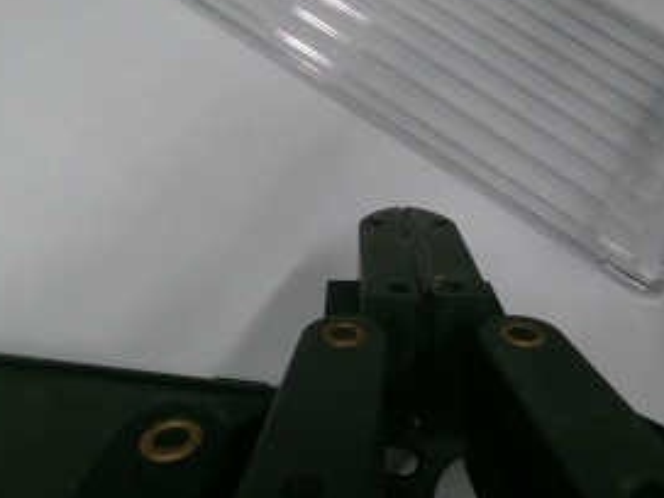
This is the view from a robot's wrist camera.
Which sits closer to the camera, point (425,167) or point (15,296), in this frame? Point (15,296) is the nearer one.
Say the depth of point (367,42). I'd say 15.1 cm.
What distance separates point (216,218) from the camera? Estimated at 12.4 cm.
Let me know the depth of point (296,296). It's 11.8 cm away.
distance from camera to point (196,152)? 13.1 cm or so.
